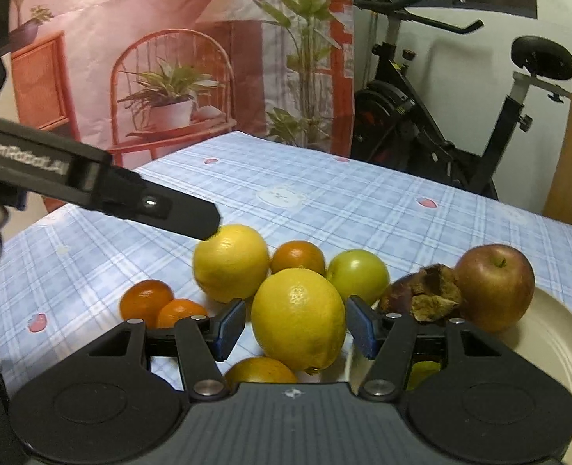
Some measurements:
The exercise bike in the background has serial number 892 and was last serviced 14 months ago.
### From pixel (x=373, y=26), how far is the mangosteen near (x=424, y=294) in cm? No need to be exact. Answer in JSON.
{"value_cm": 162}

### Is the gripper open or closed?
Open

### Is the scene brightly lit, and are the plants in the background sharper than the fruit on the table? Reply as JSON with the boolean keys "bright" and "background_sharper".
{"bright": true, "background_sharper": false}

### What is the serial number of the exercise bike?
892

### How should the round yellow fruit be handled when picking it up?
Grip it gently around its sides so that it does not bruise or roll away.

